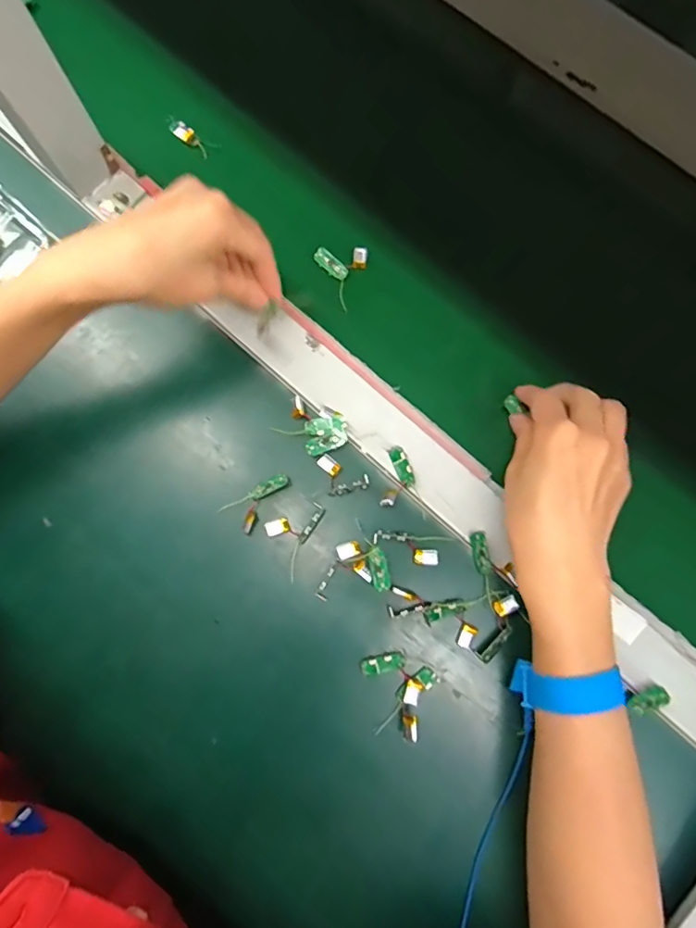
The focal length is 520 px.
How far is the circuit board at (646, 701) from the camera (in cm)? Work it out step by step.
Edges: (627, 699), (670, 699)
Real span ≈ 2.8 cm
Span in pixels = 670 - 627 = 43 px
Depth = focal length × real span / span in pixels = 520 × 2.8 / 43 = 33.9 cm
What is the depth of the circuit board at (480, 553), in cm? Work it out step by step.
Edges: (475, 531), (485, 576)
Real span ≈ 3.1 cm
Span in pixels = √((485 - 475)² + (576 - 531)²) = 46 px
Depth = focal length × real span / span in pixels = 520 × 3.1 / 46 = 35.0 cm
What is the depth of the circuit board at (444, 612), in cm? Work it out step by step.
Edges: (423, 617), (467, 603)
Real span ≈ 3.0 cm
Span in pixels = √((467 - 423)² + (617 - 603)²) = 46 px
Depth = focal length × real span / span in pixels = 520 × 3.0 / 46 = 33.9 cm
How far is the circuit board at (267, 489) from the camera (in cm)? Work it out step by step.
Edges: (250, 497), (289, 477)
Real span ≈ 3.0 cm
Span in pixels = √((289 - 250)² + (497 - 477)²) = 44 px
Depth = focal length × real span / span in pixels = 520 × 3.0 / 44 = 35.5 cm
